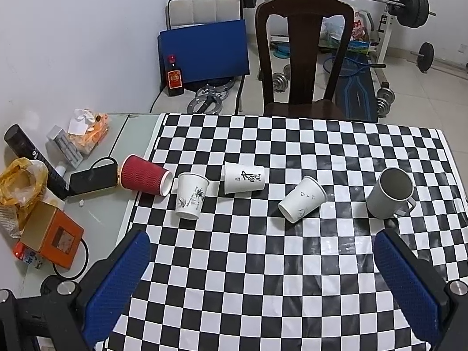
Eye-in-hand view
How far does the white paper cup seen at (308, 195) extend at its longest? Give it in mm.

95 millimeters

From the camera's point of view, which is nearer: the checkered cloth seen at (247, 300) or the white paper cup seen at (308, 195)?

the checkered cloth

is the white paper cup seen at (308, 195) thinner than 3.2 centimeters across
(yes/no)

no

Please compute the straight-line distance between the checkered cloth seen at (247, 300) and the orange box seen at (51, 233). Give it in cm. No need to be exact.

43 centimeters

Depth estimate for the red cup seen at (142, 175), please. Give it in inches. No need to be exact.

22 inches

